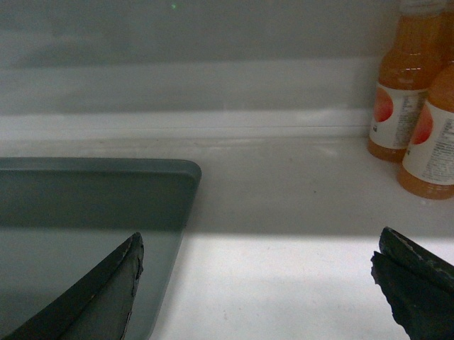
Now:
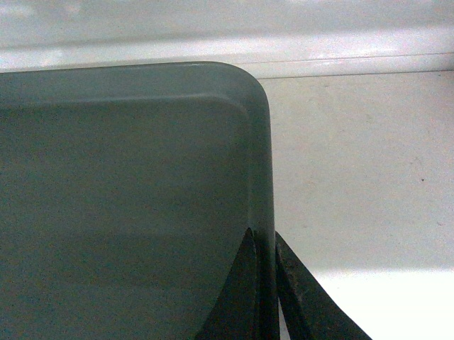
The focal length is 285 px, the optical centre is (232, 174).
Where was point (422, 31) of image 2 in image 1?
[321, 111]
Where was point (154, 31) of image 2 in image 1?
[159, 105]
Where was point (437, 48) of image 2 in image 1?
[335, 122]
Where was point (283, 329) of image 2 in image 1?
on the gripper
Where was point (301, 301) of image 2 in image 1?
on the gripper
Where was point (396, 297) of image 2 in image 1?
[279, 247]
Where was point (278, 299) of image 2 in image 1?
on the gripper
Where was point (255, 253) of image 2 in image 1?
on the gripper
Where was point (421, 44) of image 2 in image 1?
[324, 119]
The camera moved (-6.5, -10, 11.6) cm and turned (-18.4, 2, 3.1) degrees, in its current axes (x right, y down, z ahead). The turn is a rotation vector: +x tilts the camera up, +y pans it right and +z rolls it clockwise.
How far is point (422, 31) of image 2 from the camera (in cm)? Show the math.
Match in image 1: (321, 111)
Lens distortion: small
Without the rotation = (321, 111) rotated by (18.4, -2, -3.1) degrees = (315, 0)
Parallax in x = 315 - 422 = -107 px
Pixels from centre = 315 - 232 = 83 px
Depth = (focal length * move right - pixels from centre * move ahead) / parallax = (285 * (-6.5) - 83 * 11.6) / (-107) = (-1852.5 - 962.8) / (-107) = -2815.3 / (-107) = 26.3 cm
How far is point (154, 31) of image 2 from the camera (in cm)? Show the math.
Match in image 1: (159, 105)
Lens distortion: small
Without the rotation = (159, 105) rotated by (18.4, -2, -3.1) degrees = (130, 0)
Parallax in y = 0 - 31 = -31 px
Pixels from centre = 0 - 174 = -174 px
Depth = (focal length * move down - pixels from centre * move ahead) / parallax = (285 * (-10) - (-174) * 11.6) / (-31) = (-2850 - (-2018.4)) / (-31) = -831.6 / (-31) = 26.8 cm
